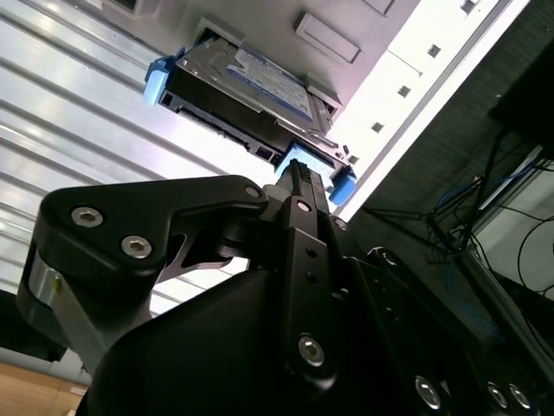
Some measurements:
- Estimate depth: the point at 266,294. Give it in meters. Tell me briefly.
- The point at 266,294 sits 0.085 m from the camera.
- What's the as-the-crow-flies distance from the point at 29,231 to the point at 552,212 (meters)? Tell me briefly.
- distance from the point at 29,231 to the point at 552,212 is roughly 1.484 m
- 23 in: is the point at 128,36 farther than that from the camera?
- Nope.
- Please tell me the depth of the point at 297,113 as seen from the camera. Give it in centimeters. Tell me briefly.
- Looking through the camera, the point at 297,113 is about 19.6 cm away.
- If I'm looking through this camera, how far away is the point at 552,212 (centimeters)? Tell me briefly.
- From the viewpoint of this photo, the point at 552,212 is 118.7 cm away.
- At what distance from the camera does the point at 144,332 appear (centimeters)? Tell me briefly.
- In camera coordinates, the point at 144,332 has a depth of 6.3 cm.
